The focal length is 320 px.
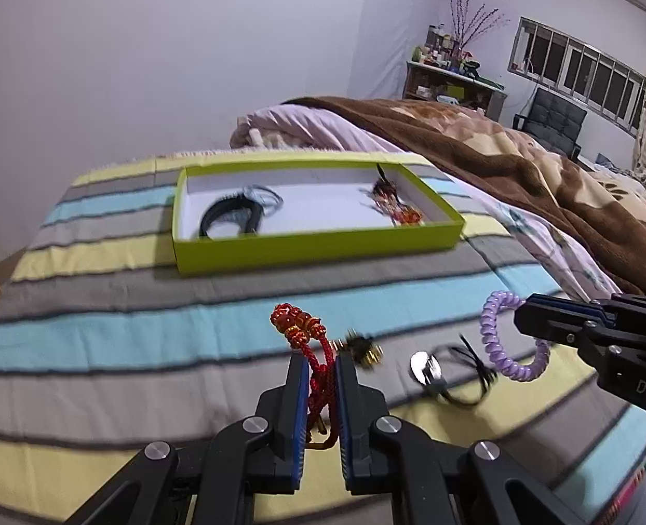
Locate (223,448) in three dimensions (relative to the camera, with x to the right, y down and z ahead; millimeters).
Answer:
(-23, 42, 61)

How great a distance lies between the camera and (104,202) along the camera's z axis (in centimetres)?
31.3

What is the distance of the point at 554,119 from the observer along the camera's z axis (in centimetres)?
175.0

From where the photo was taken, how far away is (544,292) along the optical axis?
28.7 cm

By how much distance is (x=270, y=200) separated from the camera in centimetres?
34.6

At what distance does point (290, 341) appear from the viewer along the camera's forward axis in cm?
12.8

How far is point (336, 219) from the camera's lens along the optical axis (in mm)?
333

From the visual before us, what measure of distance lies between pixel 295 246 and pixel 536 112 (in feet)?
8.440

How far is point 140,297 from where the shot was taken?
216 millimetres

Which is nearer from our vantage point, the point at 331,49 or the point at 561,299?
the point at 561,299

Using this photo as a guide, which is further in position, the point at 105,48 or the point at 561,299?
the point at 105,48

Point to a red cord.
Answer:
[320, 375]

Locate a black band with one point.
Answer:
[228, 217]

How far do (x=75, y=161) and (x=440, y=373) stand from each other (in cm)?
130.2

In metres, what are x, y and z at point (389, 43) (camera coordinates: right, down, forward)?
(0.461, -1.538, 1.819)

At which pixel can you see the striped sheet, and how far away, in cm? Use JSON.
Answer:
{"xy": [119, 332], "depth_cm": 18.8}

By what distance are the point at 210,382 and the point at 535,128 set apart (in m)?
2.614

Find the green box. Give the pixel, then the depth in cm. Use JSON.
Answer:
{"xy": [317, 248], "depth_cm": 26.5}

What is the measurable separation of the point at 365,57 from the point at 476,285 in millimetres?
1990

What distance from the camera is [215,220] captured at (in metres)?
0.286

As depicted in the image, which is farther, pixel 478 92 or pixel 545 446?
pixel 478 92
